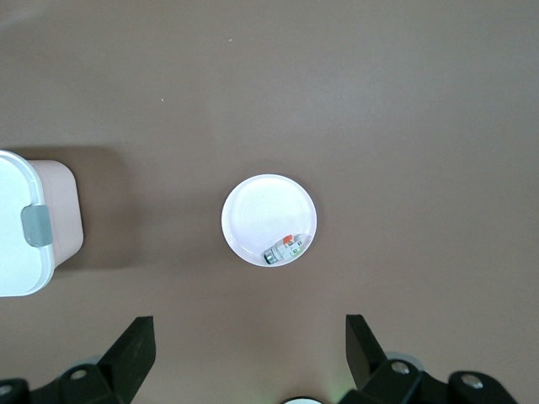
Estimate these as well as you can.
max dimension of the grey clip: 0.07 m
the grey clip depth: 0.50 m
